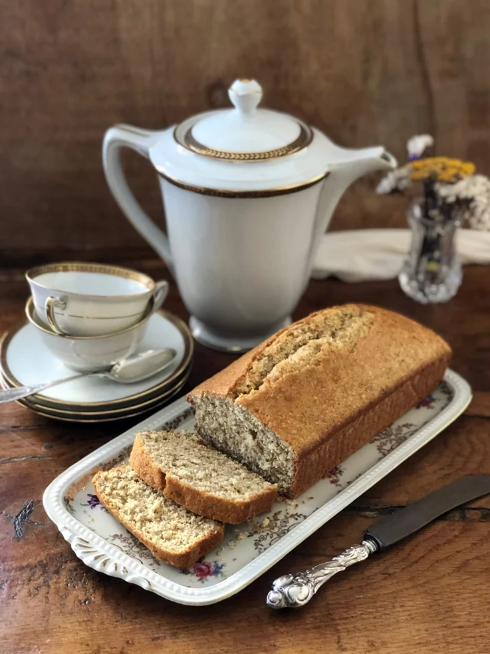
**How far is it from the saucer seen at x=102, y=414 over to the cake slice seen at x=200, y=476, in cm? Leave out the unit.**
10.7

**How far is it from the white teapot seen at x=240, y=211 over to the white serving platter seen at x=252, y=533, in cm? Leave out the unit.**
25.3

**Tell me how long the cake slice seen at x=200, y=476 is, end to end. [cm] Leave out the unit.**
10.6

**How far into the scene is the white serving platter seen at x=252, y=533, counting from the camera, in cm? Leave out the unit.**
70.9

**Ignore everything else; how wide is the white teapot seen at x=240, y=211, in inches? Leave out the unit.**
8.8

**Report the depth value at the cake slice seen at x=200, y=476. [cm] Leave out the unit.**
71.9

